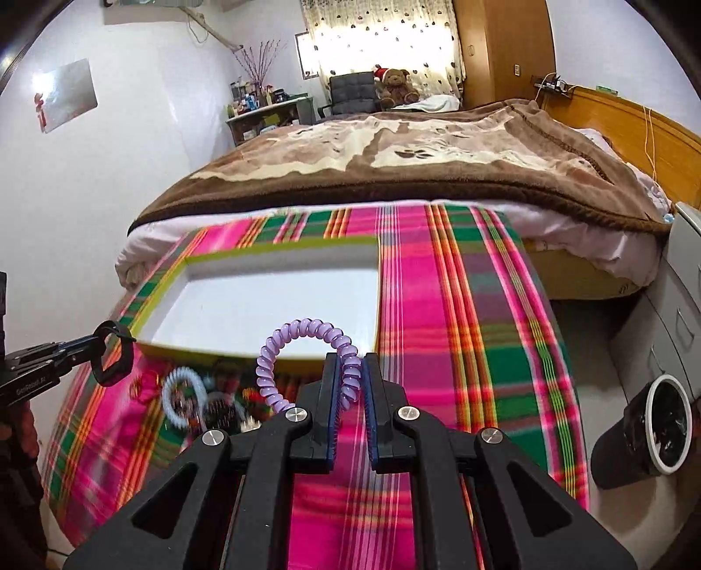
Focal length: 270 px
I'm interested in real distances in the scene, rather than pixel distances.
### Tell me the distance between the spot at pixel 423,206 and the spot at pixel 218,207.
About 50.8 centimetres.

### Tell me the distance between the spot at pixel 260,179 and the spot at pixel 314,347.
About 71.2 centimetres.

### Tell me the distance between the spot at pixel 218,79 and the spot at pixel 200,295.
About 261.9 centimetres.

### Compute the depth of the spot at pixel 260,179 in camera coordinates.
About 76.2 centimetres.

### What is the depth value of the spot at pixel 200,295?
About 31.3 centimetres.

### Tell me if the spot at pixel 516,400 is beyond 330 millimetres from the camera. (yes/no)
No.

